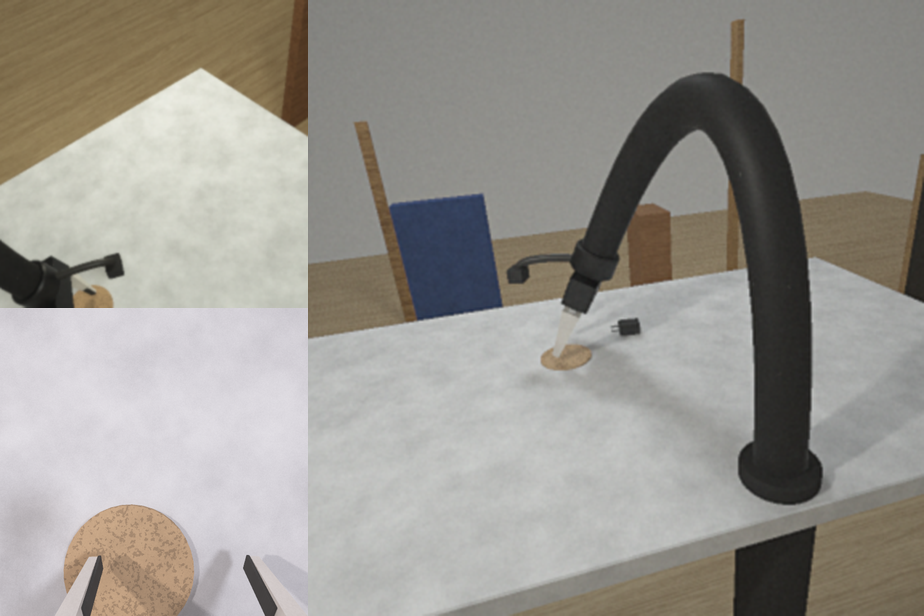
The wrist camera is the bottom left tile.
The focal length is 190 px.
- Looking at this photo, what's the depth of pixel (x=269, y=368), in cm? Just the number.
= 13.7
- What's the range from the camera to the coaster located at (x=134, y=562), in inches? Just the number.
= 5.0
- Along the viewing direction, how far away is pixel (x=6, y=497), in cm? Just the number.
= 13.2
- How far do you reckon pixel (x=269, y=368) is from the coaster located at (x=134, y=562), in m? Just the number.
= 0.168
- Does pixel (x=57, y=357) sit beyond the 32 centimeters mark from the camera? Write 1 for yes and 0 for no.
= 0
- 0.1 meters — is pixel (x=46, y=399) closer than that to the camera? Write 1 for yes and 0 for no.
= 0
